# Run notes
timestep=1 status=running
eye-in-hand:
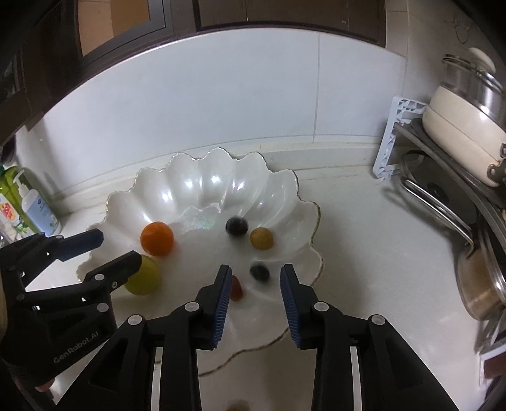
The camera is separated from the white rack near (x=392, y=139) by 24.2 cm.
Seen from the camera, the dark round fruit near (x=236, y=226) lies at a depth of 23.9 cm.
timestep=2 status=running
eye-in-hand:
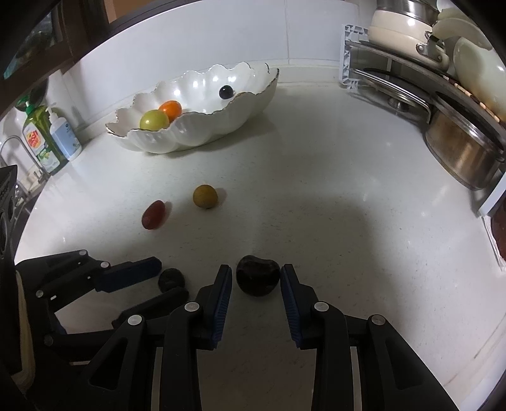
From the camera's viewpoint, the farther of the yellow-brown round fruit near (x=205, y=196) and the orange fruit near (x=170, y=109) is the orange fruit.
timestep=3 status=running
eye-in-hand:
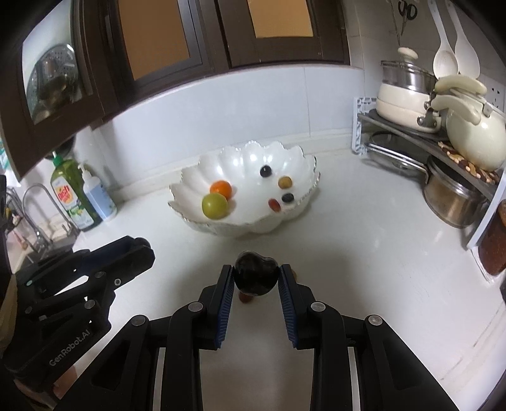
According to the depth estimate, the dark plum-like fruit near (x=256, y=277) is 10.9 cm from the camera.
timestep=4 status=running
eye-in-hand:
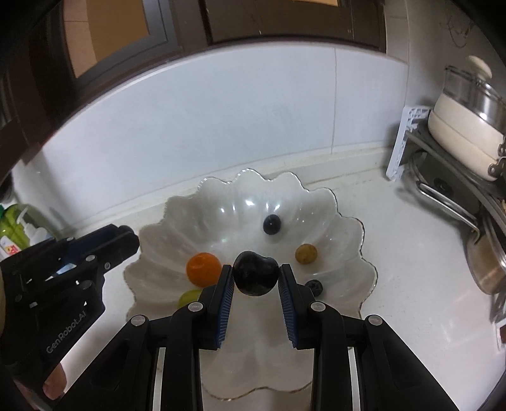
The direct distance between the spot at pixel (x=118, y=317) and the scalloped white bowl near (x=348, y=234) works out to 35.3 cm.
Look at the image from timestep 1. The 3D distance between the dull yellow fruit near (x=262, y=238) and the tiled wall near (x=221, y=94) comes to 21.2 cm.
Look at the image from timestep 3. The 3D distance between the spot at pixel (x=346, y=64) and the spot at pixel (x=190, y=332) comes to 67.6 cm.
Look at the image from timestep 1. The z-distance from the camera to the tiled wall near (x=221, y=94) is 24.2 cm.
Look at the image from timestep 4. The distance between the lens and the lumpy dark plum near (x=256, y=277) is 10.9 cm.
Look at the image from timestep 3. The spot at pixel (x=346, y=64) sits 40.4 cm from the camera.
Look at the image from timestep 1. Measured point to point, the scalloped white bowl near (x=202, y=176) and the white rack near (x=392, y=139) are 31.3 cm apart.
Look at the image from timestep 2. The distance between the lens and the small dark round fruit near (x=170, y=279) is 13.1 cm.
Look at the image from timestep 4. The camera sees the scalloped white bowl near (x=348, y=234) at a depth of 20.8 cm.
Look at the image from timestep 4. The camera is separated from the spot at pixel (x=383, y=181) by 33.9 cm.
